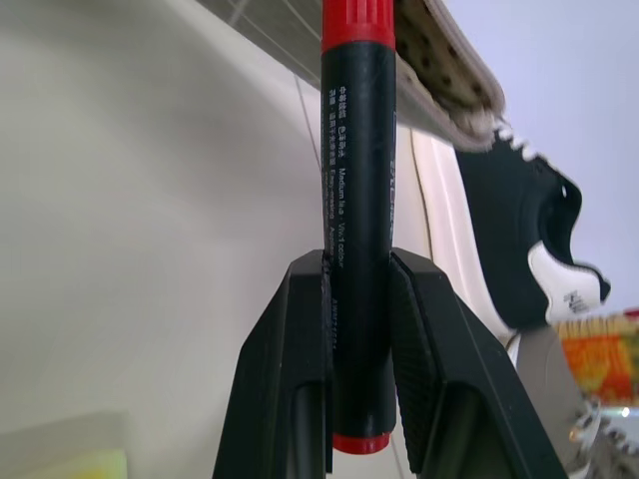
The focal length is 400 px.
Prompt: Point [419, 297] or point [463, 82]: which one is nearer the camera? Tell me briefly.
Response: The closer one is point [419, 297].

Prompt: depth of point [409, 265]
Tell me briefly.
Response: Approximately 8.2 cm.

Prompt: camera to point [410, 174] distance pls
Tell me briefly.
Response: 35.3 cm, roughly.

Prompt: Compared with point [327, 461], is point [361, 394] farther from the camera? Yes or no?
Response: Yes

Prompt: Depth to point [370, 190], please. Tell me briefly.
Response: Somewhere near 8.6 cm.

